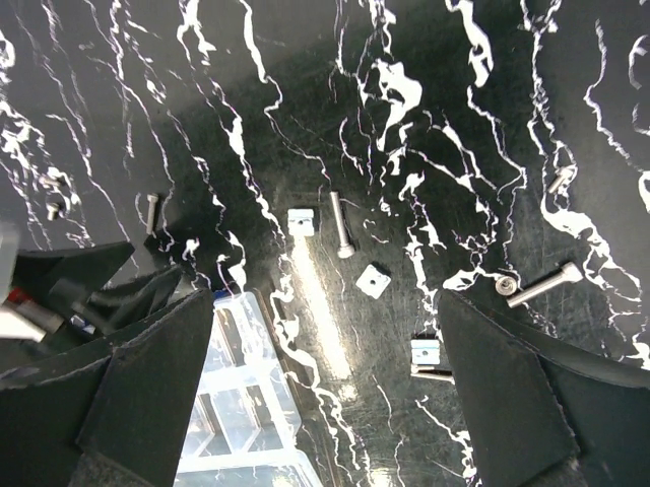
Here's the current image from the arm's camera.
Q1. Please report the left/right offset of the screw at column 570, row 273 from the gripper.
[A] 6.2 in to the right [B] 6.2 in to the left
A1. [A] 6.2 in to the right

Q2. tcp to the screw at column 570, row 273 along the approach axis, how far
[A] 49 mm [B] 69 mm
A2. [B] 69 mm

